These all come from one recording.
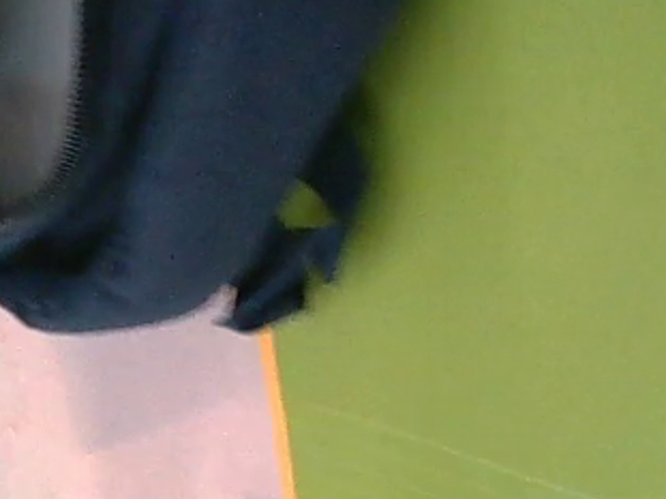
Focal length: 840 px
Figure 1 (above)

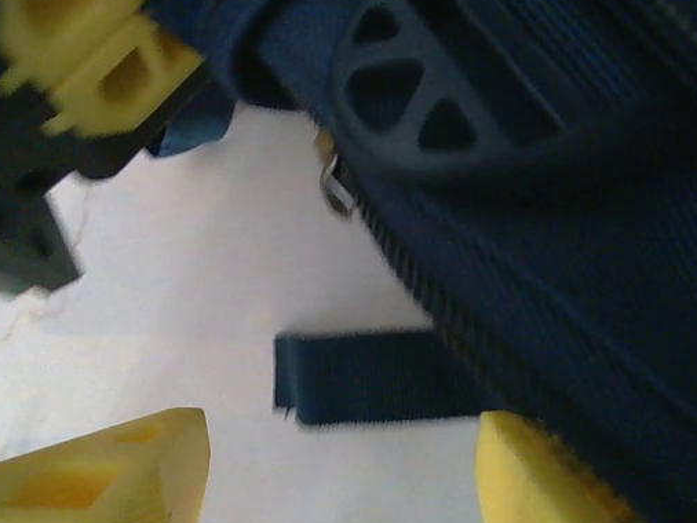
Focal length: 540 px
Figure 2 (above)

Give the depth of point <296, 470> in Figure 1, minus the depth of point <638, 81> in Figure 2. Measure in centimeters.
18.9
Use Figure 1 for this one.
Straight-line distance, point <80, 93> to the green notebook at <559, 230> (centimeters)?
9.5
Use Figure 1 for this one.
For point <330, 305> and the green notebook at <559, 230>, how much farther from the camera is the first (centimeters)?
6.0
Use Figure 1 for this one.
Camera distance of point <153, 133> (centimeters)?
16.5
